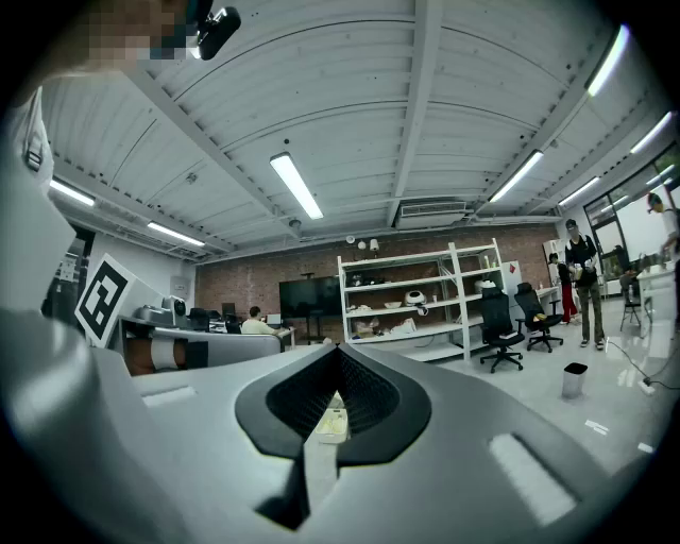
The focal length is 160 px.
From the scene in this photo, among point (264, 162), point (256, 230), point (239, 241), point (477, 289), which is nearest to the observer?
point (264, 162)

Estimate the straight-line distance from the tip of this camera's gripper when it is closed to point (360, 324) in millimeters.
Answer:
2553

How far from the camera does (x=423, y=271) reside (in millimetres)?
2999

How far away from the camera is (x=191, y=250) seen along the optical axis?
347.7 cm

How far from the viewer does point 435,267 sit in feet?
9.744

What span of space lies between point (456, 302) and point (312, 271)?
2771 millimetres

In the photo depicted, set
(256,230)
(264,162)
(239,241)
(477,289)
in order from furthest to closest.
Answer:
(239,241) → (256,230) → (477,289) → (264,162)

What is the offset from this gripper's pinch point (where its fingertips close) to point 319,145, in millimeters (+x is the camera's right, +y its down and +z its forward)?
(-218, -1383, 1375)

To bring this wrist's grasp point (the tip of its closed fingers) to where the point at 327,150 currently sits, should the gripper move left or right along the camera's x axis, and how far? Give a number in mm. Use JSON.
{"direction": "left", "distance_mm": 131}

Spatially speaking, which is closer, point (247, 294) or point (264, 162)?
point (264, 162)

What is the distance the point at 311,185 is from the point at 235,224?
1893 millimetres

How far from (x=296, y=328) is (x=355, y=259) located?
186.5cm

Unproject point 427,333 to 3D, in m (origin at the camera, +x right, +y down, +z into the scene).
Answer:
(1.383, 1.034, 2.251)

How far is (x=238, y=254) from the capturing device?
3795mm

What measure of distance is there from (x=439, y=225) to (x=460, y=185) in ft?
3.262

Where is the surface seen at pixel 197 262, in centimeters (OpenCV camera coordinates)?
(-444.5, -15.0, 401.7)

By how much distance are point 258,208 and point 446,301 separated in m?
3.543

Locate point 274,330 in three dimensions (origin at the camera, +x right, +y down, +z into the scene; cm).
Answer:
(-109.4, 105.8, 247.2)

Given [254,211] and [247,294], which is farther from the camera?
[247,294]

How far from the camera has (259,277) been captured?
361.7cm

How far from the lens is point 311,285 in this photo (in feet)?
9.467

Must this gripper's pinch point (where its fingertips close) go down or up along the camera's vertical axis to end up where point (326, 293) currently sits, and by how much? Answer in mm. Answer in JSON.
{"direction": "down", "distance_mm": 408}

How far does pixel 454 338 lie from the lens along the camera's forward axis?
2.568 m

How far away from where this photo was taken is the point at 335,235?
338.8cm

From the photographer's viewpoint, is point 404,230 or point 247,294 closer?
point 404,230

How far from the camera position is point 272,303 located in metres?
3.422

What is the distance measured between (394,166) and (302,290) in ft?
8.175
